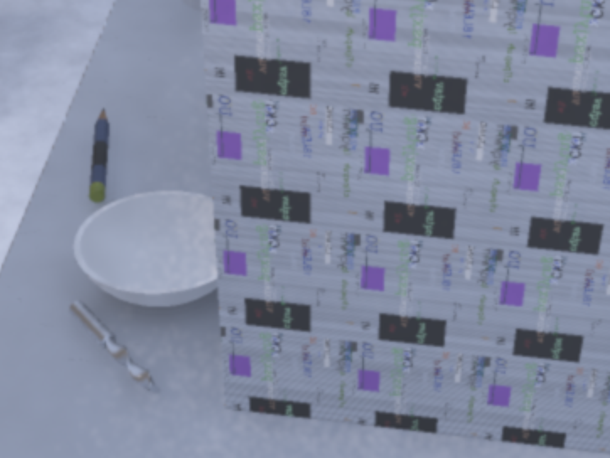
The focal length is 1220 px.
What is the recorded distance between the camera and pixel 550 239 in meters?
0.472

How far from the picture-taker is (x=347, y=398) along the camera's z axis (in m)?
0.543

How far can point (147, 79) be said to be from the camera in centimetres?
80.6

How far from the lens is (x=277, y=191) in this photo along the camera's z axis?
48.3cm

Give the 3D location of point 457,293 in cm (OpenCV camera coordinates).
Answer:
(6.3, 2.7, 49.7)

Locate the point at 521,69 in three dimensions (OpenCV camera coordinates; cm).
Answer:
(7.7, -5.7, 43.2)

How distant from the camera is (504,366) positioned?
515mm

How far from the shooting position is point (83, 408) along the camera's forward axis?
22.18 inches

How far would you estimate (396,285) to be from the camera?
50.0cm

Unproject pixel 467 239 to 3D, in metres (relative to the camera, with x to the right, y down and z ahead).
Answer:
(0.064, 0.004, 0.480)

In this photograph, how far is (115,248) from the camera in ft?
2.116

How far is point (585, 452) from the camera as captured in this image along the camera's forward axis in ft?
1.760

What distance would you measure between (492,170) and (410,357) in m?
0.103
